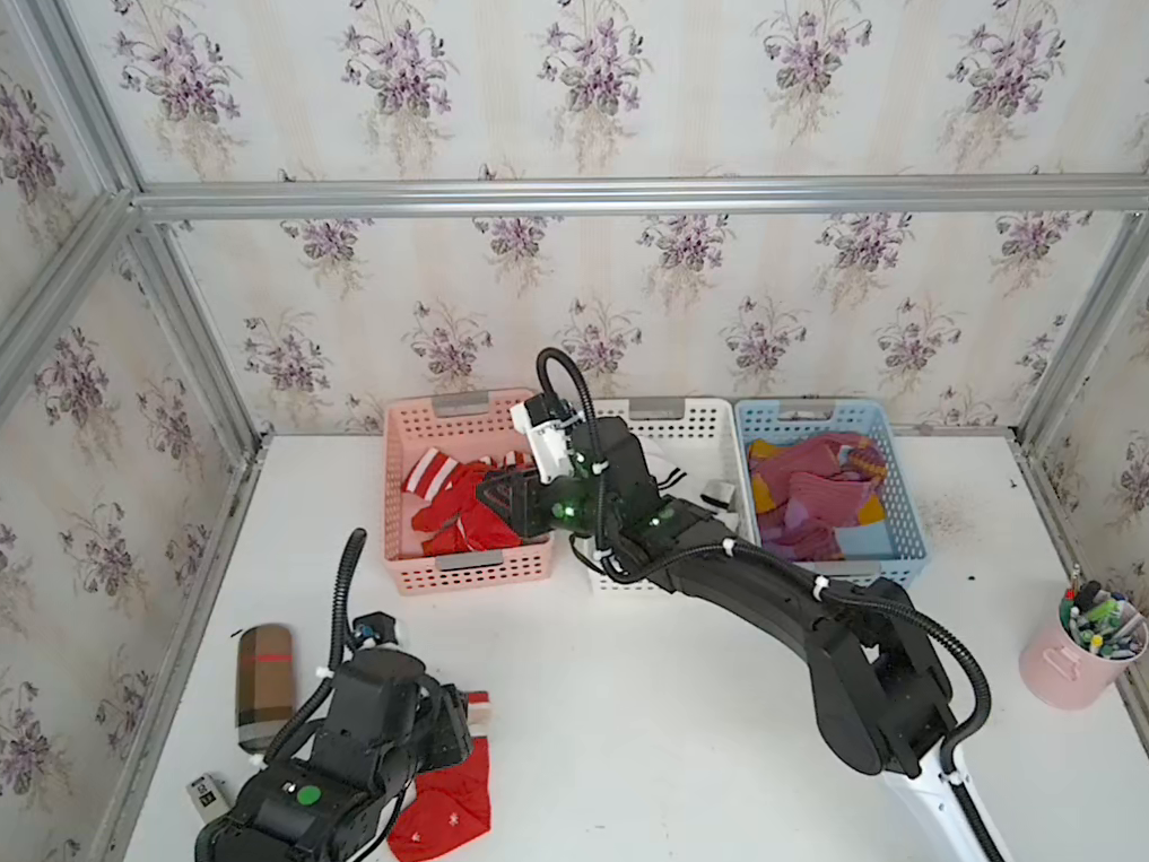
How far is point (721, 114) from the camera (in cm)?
93.1
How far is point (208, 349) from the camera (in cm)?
109.9
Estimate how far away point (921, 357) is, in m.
1.178
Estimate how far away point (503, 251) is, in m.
1.047
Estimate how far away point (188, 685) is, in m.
0.958
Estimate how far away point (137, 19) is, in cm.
82.3
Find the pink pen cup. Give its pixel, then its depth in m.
(1073, 661), 0.877 m
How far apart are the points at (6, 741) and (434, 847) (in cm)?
41.6
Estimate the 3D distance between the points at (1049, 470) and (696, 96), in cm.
75.7
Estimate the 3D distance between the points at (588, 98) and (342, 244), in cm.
35.5
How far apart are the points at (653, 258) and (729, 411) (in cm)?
23.2
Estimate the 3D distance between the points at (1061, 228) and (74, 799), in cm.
130.8
